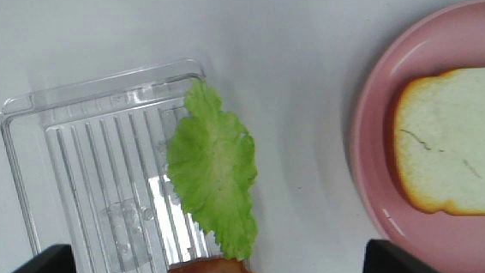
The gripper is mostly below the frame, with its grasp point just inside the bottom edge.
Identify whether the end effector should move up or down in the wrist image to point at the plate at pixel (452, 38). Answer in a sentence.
The answer is up.

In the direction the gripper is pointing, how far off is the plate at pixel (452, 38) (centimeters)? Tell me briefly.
Close to 21.2 centimetres.

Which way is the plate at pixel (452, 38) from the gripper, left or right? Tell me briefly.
Right, as far as I can tell.

